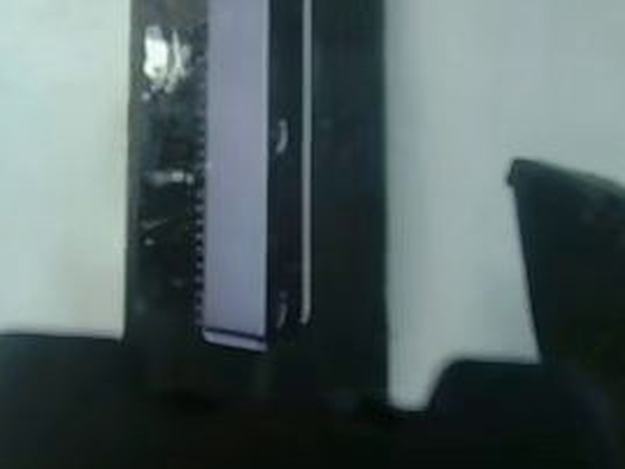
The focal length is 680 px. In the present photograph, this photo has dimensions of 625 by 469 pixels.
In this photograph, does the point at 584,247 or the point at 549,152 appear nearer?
the point at 584,247

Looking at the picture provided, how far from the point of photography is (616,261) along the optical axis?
9.2 centimetres

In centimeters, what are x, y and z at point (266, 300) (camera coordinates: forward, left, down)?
(14.4, 1.0, 1.4)

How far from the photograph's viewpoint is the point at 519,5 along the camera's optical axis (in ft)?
0.591

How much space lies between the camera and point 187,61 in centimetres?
14.7

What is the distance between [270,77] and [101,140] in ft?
0.161

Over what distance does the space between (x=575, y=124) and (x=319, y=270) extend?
81 mm

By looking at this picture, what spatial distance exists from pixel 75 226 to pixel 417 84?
0.093 meters

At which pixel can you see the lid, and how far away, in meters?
(254, 112), 0.147 meters

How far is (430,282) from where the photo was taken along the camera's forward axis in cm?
17.4

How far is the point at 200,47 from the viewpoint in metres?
0.147

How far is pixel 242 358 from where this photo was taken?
14.3 cm

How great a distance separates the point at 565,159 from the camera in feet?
0.589

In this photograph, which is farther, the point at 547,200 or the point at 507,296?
the point at 507,296

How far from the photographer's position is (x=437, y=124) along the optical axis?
0.176 meters

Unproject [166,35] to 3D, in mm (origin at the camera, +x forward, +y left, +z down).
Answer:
(147, 32, -44)

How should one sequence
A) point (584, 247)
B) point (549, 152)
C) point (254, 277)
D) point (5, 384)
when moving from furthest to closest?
point (549, 152) → point (254, 277) → point (584, 247) → point (5, 384)

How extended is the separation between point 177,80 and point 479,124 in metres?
0.078
